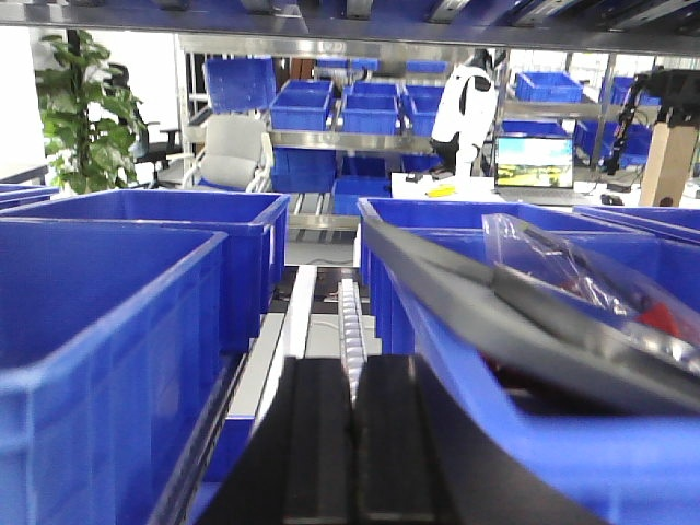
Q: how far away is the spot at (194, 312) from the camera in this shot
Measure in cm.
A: 50.3 cm.
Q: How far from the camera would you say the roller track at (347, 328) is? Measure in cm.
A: 78.1 cm.
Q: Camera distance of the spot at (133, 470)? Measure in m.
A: 0.365 m.
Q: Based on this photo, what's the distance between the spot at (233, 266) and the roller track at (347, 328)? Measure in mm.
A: 195 mm.
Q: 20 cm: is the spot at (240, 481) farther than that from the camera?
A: No.
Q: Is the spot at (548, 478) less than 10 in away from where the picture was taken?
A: Yes.
